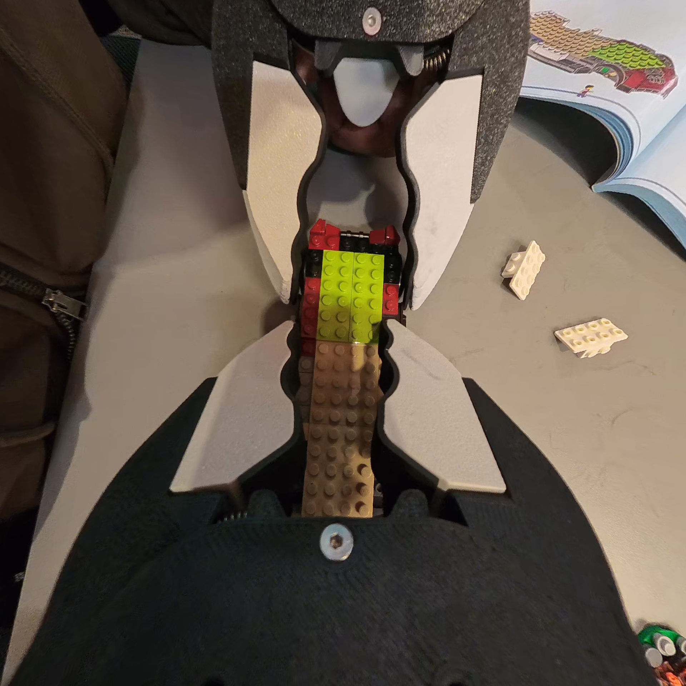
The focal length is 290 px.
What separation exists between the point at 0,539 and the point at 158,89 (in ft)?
0.90

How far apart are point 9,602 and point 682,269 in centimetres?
41.9

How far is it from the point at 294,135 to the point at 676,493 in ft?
0.84

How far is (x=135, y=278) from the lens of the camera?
17.2 centimetres

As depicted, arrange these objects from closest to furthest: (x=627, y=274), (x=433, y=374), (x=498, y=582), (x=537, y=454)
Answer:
(x=498, y=582)
(x=537, y=454)
(x=433, y=374)
(x=627, y=274)

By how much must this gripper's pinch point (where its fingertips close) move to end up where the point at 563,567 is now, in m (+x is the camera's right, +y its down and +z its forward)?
(0.039, 0.047, -0.094)

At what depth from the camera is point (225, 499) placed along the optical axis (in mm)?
62

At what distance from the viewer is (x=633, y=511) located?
0.500ft

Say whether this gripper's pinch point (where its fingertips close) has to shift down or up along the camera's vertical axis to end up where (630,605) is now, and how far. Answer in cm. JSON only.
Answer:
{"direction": "down", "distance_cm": 14.0}

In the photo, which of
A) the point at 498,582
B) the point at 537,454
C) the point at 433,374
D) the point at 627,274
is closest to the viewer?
the point at 498,582

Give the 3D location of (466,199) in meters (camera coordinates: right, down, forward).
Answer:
(0.050, -0.058, 0.117)

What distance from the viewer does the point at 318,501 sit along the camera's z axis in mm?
131

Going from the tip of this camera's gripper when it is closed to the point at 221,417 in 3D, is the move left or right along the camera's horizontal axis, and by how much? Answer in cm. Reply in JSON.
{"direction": "left", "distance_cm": 3.2}

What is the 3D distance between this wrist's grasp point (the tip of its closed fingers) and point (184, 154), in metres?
0.16

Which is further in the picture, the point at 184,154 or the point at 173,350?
the point at 184,154

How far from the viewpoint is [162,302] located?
0.556 ft

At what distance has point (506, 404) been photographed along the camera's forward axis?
16.2 cm

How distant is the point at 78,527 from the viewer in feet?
0.49

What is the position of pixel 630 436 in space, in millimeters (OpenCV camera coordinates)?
(159, 51, 159)

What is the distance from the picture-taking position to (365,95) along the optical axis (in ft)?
0.39

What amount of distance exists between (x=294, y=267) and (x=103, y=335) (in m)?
0.12

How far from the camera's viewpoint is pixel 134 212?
0.587 ft

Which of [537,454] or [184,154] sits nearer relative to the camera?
[537,454]

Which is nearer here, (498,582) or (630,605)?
(498,582)

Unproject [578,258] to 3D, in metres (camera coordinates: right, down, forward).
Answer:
(0.145, -0.052, 0.177)

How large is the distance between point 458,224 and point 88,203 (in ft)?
0.63
